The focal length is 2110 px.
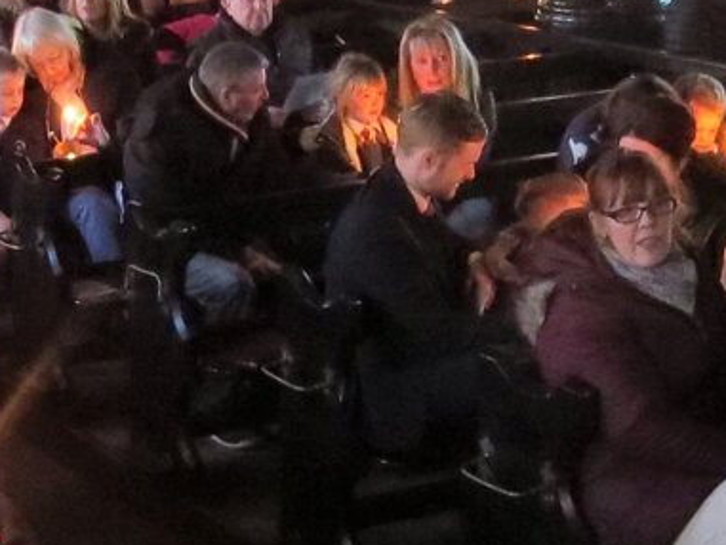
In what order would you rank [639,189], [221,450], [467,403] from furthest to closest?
[221,450], [467,403], [639,189]

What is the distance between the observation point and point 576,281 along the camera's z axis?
13.7ft

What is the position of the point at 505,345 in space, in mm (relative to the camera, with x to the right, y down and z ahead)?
(298, 155, 4508)

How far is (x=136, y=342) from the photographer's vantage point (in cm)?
598

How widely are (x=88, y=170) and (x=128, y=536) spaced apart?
1.47 metres

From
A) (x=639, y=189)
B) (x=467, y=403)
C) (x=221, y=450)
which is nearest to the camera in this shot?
(x=639, y=189)

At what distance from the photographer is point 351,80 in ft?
20.6

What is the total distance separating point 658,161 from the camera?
13.7ft

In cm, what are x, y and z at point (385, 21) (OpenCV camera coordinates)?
(10, -114, 973)

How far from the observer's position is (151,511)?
5819 mm

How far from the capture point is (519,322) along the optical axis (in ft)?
15.3

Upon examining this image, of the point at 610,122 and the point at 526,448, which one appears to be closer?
the point at 526,448

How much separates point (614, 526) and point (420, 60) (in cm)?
224

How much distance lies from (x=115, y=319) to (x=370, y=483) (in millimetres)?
1297

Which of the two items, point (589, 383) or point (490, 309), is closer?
point (589, 383)

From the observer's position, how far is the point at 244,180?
20.2 ft

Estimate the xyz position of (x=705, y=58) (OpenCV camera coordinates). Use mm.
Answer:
(1312, -826, 8367)

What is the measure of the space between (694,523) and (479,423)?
29.2 inches

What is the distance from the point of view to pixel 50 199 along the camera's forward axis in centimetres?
645

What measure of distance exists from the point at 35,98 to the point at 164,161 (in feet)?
3.30

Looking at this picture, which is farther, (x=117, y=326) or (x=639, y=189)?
(x=117, y=326)

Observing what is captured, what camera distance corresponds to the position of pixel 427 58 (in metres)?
6.10

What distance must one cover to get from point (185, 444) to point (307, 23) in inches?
162
